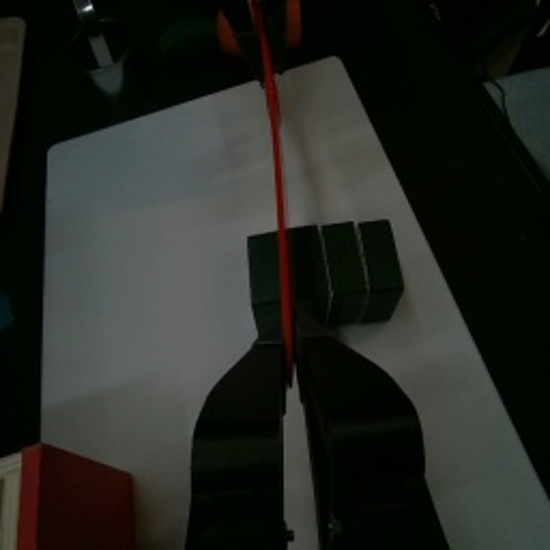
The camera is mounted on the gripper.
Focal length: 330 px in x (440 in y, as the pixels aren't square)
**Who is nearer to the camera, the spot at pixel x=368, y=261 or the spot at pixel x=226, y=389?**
The spot at pixel x=226, y=389.

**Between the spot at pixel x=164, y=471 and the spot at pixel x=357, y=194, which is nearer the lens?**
The spot at pixel x=164, y=471.

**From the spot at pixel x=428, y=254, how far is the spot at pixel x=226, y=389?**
Roughly 17.2cm.

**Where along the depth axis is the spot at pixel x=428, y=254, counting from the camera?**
Roughly 21.2cm.

